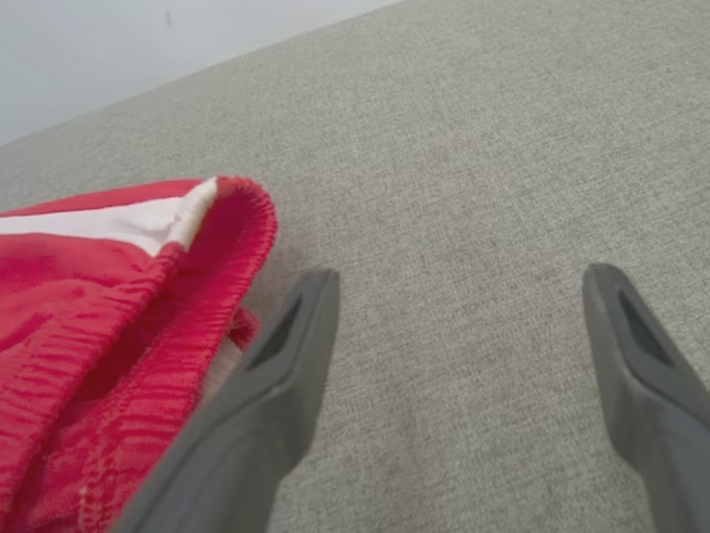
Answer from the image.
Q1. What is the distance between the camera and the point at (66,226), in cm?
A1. I'd say 20.1 cm.

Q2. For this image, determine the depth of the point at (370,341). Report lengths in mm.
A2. Estimated at 167 mm.

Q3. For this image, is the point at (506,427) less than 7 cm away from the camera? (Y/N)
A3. N

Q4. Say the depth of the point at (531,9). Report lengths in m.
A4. Depth: 0.288 m.

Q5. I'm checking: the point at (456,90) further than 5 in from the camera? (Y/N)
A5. Y

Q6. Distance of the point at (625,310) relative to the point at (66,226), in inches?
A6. The distance is about 6.6 in.

